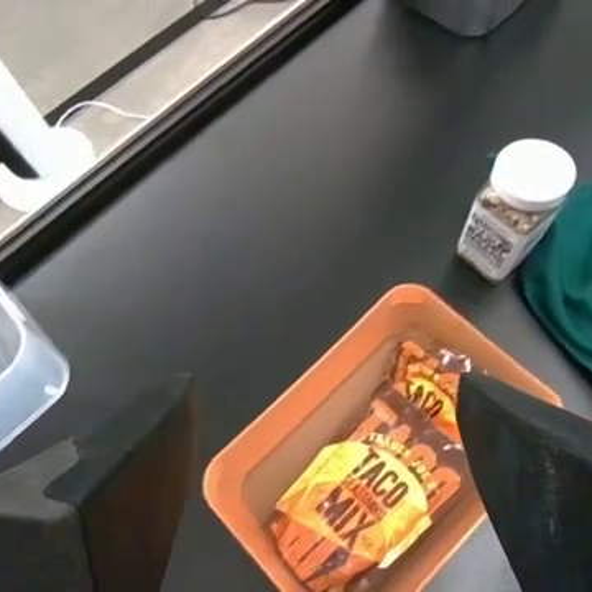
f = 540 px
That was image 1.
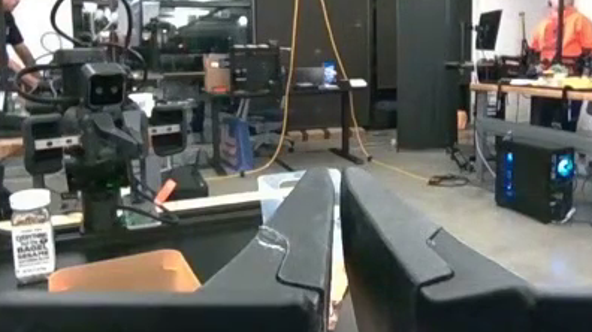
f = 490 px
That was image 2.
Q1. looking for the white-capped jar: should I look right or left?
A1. left

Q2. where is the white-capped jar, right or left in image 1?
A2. right

